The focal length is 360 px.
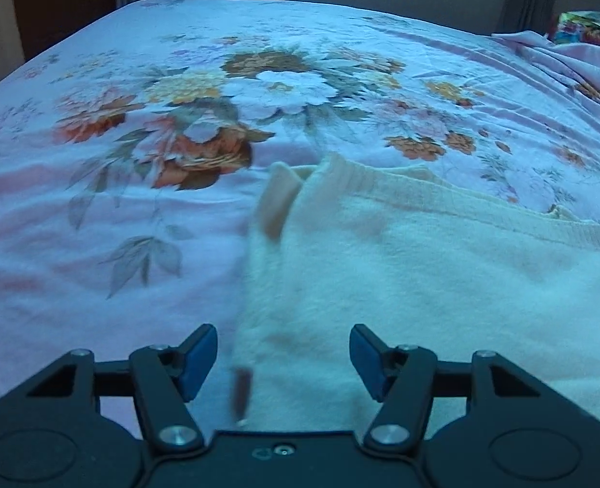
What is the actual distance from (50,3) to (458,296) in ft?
7.851

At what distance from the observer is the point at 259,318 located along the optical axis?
0.191 m

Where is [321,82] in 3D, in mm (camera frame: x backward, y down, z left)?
(-425, -204, -29)

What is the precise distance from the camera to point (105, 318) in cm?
19.3

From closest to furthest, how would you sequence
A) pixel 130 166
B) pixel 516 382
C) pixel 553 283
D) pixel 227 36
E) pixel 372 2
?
pixel 516 382
pixel 553 283
pixel 130 166
pixel 227 36
pixel 372 2

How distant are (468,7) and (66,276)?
1874mm

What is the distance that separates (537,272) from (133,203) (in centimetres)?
32.3

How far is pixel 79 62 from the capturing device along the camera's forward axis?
1.589 ft

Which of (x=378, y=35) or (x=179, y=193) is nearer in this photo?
(x=179, y=193)

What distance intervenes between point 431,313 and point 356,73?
0.375 m

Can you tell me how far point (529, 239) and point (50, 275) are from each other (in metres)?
0.375

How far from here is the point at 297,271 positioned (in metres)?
0.217

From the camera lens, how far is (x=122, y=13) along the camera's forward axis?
0.737 m

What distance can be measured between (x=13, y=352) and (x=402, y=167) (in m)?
0.323

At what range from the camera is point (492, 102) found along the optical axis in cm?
45.8

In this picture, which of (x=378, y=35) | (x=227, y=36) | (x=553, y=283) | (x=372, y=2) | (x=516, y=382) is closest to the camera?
(x=516, y=382)

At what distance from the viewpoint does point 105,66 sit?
18.38 inches

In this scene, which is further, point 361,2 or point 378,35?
point 361,2

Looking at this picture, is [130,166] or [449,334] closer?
[449,334]

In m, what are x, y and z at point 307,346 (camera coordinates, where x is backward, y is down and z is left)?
(-0.182, 0.053, -0.004)

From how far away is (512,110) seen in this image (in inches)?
17.75

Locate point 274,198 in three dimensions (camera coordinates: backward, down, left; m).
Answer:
(-0.244, -0.031, 0.018)

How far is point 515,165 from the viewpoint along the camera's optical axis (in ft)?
1.134
